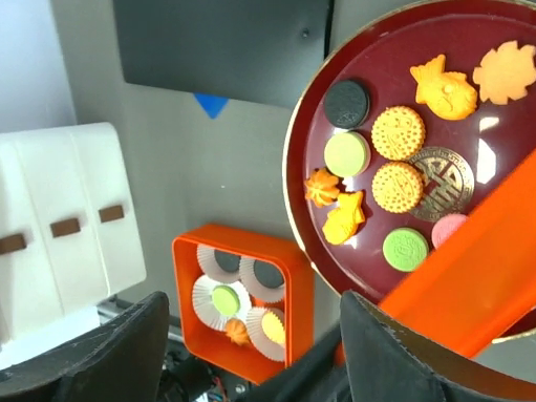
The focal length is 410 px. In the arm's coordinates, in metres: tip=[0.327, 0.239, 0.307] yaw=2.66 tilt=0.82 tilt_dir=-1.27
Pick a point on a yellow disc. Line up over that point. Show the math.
Yellow disc: pixel (398, 131)
Spot straight below the gripper: (449, 184)
Gap right in the image ~ -0.048 m
Gap up in the image ~ 0.044 m
Image right, in the arm's axes = (cos(yaw), sin(yaw)) = (cos(2.66), sin(2.66)) = (-0.886, 0.463)
Image up, in the arm's axes = (-sin(yaw), cos(yaw)) = (-0.463, -0.886)
Move = gap right * image right + gap up * image up = -0.048 * (-0.886, 0.463) + 0.044 * (-0.463, -0.886) = (0.022, -0.061) m
Goal = tip + move = (0.327, 0.239) + (0.022, -0.061) = (0.349, 0.178) m
Distance to move = sqrt(0.022**2 + (-0.061)**2) = 0.065 m
Lined up before moving (within 0.02 m)? 0.065 >= 0.02, so no
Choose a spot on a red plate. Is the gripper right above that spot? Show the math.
Red plate: pixel (461, 28)
Spot straight below the gripper: (449, 184)
Gap right in the image ~ -0.006 m (as if seen from straight overhead; perspective puts the point's pixel right of the landing spot)
Gap up in the image ~ 0.126 m
Image right, in the arm's axes = (cos(yaw), sin(yaw)) = (cos(2.66), sin(2.66)) = (-0.886, 0.463)
Image up, in the arm's axes = (-sin(yaw), cos(yaw)) = (-0.463, -0.886)
Move = gap right * image right + gap up * image up = -0.006 * (-0.886, 0.463) + 0.126 * (-0.463, -0.886) = (-0.053, -0.114) m
Goal = tip + move = (0.327, 0.239) + (-0.053, -0.114) = (0.274, 0.125) m
Distance to move = sqrt((-0.053)**2 + (-0.114)**2) = 0.126 m
Lined up (within 0.02 m)? 0.126 >= 0.02, so no
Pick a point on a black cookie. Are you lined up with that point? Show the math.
Black cookie: pixel (346, 98)
Spot straight below the gripper: (449, 184)
Gap right in the image ~ -0.100 m
Gap up in the image ~ 0.072 m
Image right, in the arm's axes = (cos(yaw), sin(yaw)) = (cos(2.66), sin(2.66)) = (-0.886, 0.463)
Image up, in the arm's axes = (-sin(yaw), cos(yaw)) = (-0.463, -0.886)
Move = gap right * image right + gap up * image up = -0.100 * (-0.886, 0.463) + 0.072 * (-0.463, -0.886) = (0.055, -0.110) m
Goal = tip + move = (0.327, 0.239) + (0.055, -0.110) = (0.382, 0.129) m
Distance to move = sqrt(0.055**2 + (-0.110)**2) = 0.123 m
Lined up (within 0.02 m)? 0.123 >= 0.02, so no
